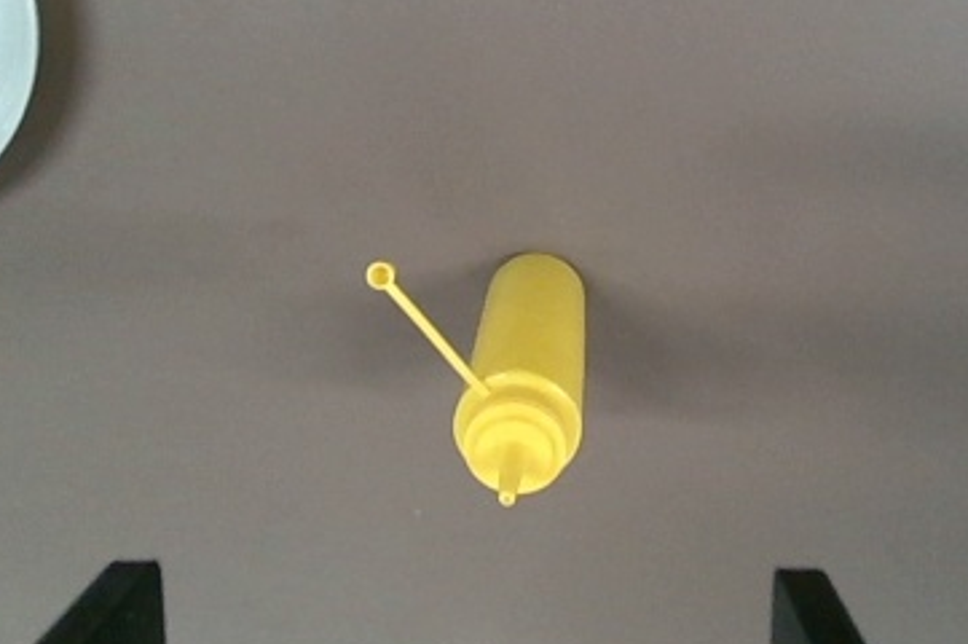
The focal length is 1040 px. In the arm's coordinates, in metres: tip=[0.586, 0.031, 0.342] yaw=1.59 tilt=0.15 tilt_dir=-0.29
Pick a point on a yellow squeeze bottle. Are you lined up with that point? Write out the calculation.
Yellow squeeze bottle: pixel (518, 411)
Spot straight below the gripper: (548, 153)
Error right in the image ≈ -0.007 m
Error up in the image ≈ -0.065 m
Image right, in the arm's axes = (cos(yaw), sin(yaw)) = (cos(1.59), sin(1.59)) = (-0.019, 1.000)
Image up, in the arm's axes = (-sin(yaw), cos(yaw)) = (-1.000, -0.019)
Move = error right × image right + error up × image up = -0.007 × (-0.019, 1.000) + (-0.065) × (-1.000, -0.019) = (0.065, -0.006) m
New position = tip + move = (0.586, 0.031) + (0.065, -0.006) = (0.651, 0.025) m
Length of the move = √(0.065² + (-0.006)²) = 0.065 m
Lined up (within 0.02 m)? 0.065 ≥ 0.02, so no
